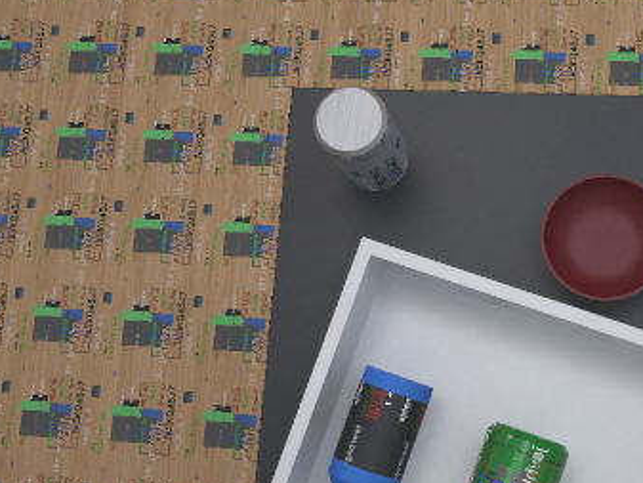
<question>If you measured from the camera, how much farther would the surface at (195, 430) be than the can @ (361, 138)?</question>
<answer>947 mm</answer>
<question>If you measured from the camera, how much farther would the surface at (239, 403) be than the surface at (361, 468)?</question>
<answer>941 mm</answer>
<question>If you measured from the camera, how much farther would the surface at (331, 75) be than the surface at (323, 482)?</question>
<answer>958 mm</answer>
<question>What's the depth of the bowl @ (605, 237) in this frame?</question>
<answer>812 mm</answer>
